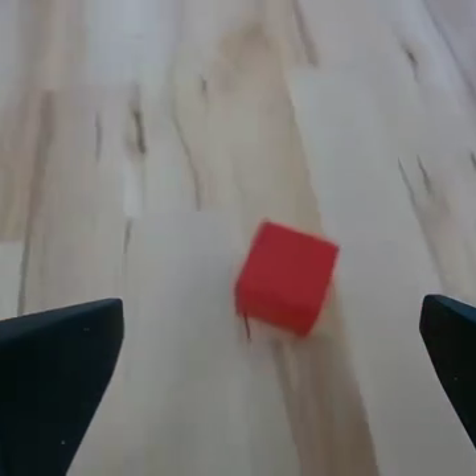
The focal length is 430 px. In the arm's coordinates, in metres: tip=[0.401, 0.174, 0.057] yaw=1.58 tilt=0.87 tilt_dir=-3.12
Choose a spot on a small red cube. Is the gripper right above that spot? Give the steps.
Small red cube: at (287, 277)
Spot straight below the gripper: (263, 371)
Gap right in the picture ≈ 0.009 m
Gap up in the picture ≈ 0.028 m
Picture right, in the arm's axes = (cos(yaw), sin(yaw)) = (cos(1.58), sin(1.58)) = (-0.009, 1.000)
Picture up, in the arm's axes = (-sin(yaw), cos(yaw)) = (-1.000, -0.009)
Move = gap right × picture right + gap up × picture up = 0.009 × (-0.009, 1.000) + 0.028 × (-1.000, -0.009) = (-0.028, 0.009) m
New position = tip + move = (0.401, 0.174) + (-0.028, 0.009) = (0.373, 0.183) m
Length of the move = √((-0.028)² + 0.009²) = 0.029 m
Lined up (within 0.02 m)? 0.029 ≥ 0.02, so no
